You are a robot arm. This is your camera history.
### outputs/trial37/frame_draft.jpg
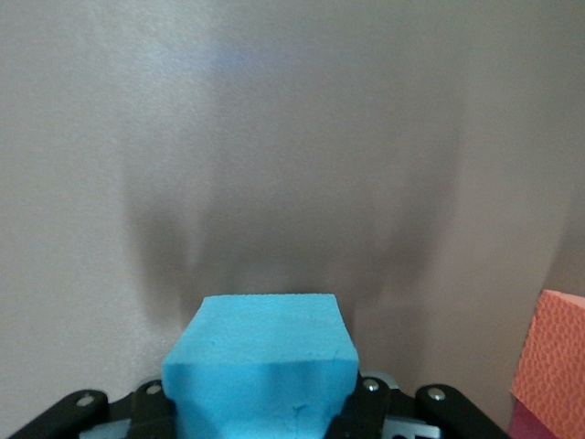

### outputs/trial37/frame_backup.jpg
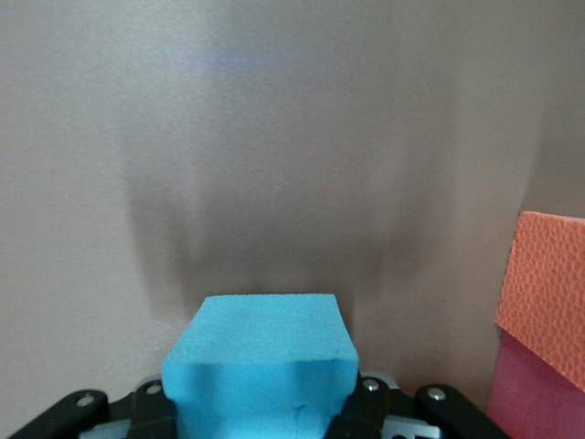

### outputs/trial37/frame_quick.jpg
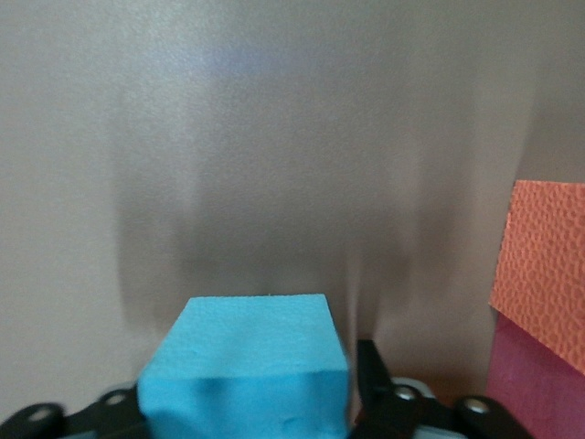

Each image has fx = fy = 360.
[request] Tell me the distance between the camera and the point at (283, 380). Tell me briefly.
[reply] 9.5cm or so.
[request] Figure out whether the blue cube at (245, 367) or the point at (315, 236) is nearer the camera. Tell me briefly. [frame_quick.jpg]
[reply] That's the blue cube at (245, 367).
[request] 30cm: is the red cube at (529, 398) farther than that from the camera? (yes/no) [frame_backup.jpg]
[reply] No.
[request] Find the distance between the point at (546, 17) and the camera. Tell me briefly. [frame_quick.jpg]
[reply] Its depth is about 14.6cm.
